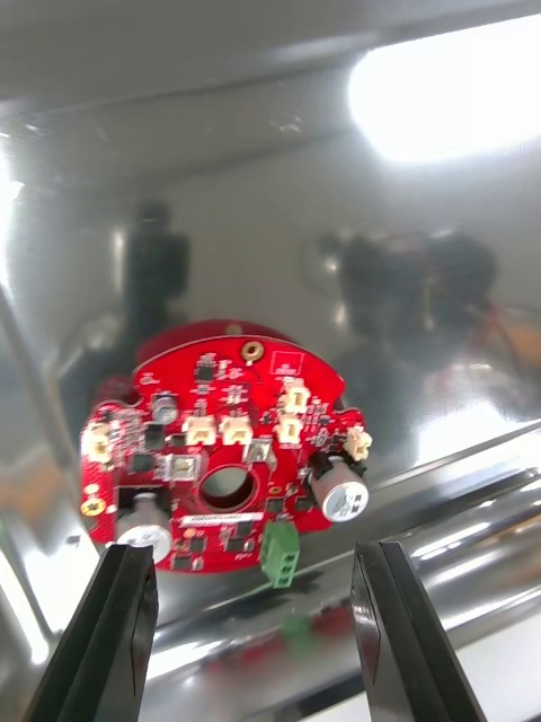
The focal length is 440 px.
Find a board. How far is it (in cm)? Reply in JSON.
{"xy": [220, 452], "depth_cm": 13.9}
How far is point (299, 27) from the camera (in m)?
0.13
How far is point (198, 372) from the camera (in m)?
0.13
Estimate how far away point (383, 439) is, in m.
0.17
